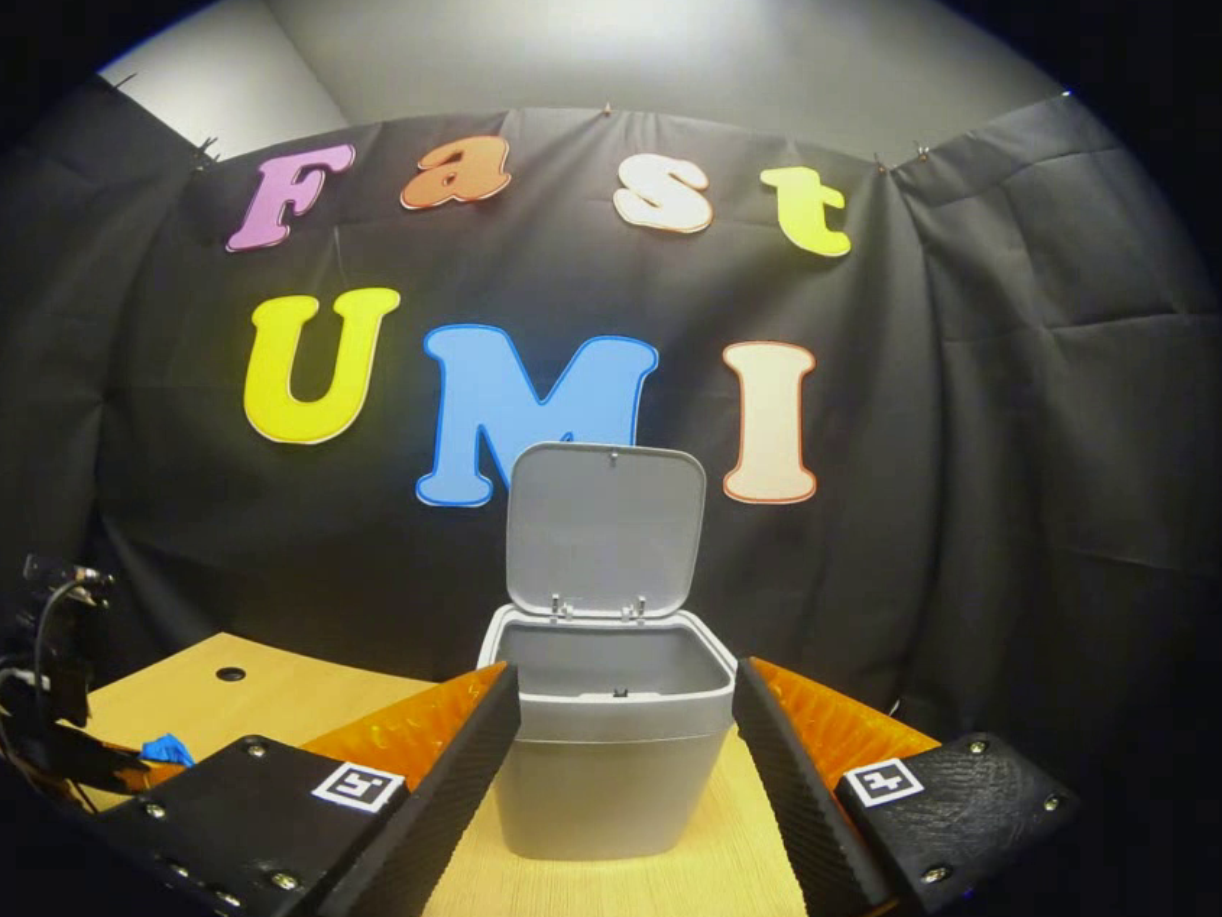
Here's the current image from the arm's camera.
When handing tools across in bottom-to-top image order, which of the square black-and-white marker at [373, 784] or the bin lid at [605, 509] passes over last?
the bin lid
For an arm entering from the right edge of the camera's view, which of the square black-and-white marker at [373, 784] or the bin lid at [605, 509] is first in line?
the bin lid
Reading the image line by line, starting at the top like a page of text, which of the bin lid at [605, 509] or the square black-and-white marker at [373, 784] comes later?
the square black-and-white marker
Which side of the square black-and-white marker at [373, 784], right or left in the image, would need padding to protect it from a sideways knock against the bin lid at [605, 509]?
right
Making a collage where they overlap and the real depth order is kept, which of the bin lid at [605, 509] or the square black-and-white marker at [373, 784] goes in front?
the square black-and-white marker
